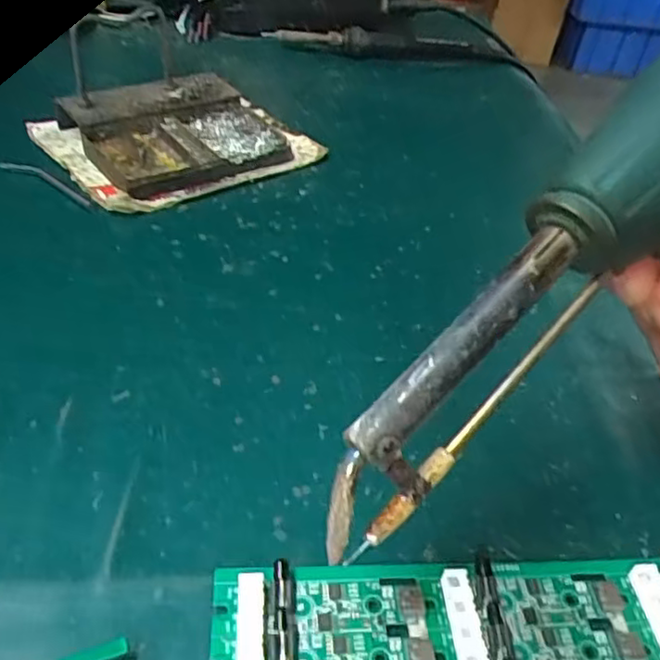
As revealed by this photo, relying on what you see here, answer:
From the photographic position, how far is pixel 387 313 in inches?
12.32

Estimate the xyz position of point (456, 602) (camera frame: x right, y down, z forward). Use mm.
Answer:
(38, 83, 199)

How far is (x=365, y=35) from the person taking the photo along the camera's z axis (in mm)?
559

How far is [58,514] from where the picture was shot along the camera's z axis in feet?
0.702

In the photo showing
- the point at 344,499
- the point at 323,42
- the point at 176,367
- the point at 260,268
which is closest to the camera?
the point at 344,499

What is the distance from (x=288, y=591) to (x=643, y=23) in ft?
9.394

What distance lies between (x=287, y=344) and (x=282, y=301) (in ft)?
0.101

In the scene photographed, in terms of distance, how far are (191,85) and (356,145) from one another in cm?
11.7

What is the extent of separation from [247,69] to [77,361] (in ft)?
1.111

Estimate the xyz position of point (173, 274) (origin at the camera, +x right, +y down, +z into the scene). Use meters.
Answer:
(-0.076, -0.027, 0.318)

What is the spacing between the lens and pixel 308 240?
0.354m

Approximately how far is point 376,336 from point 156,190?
0.514 ft

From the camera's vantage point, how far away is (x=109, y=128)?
390mm

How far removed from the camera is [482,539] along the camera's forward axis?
225 mm

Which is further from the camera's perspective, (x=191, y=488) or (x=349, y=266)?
(x=349, y=266)

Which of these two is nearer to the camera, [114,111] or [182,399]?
[182,399]

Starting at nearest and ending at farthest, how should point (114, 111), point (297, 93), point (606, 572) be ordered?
1. point (606, 572)
2. point (114, 111)
3. point (297, 93)

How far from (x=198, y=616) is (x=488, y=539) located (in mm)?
99

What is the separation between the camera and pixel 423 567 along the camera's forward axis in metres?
0.211

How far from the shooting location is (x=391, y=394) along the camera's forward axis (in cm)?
17.1

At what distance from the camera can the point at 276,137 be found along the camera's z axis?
0.416 metres

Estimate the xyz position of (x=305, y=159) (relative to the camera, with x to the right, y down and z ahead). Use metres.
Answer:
(-0.016, -0.109, 0.418)
